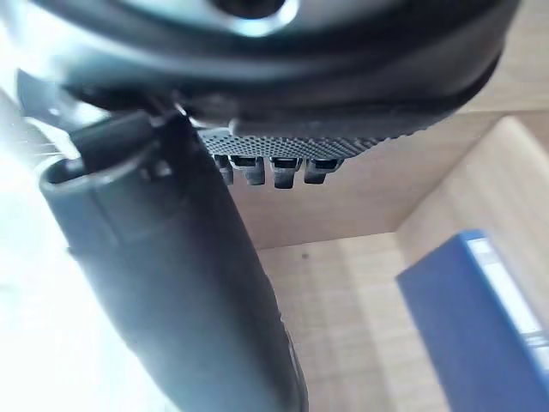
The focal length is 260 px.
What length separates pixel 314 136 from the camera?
0.06 metres

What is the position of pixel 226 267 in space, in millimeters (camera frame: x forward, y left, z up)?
(62, 13, -14)

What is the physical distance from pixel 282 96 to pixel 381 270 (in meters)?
0.51

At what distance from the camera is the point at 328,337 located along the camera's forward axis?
447 mm

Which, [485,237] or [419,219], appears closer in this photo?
[485,237]

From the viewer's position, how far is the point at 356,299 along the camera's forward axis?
47.6 centimetres

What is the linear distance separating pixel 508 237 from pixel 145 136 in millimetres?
364

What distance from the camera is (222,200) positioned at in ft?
0.21

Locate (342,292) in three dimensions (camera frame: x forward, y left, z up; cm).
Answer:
(48.0, -11.6, -15.6)

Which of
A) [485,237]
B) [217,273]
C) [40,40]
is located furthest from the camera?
[485,237]

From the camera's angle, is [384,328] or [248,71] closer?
[248,71]

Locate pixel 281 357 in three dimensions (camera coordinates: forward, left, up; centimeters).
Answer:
(7.5, -0.1, -4.4)

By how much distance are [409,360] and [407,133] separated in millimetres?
496

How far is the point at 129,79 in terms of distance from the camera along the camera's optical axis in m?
0.05

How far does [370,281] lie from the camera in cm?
49.0

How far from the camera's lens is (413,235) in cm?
46.9

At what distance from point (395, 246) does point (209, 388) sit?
0.52 metres

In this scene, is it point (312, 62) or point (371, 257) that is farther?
point (371, 257)

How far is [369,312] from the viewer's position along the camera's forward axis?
46.6cm

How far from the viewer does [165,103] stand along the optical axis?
0.05m

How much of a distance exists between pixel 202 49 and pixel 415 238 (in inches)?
19.62

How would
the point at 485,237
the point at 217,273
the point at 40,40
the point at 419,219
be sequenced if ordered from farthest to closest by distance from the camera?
1. the point at 419,219
2. the point at 485,237
3. the point at 217,273
4. the point at 40,40

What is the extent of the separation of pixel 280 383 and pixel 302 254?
43.7 cm
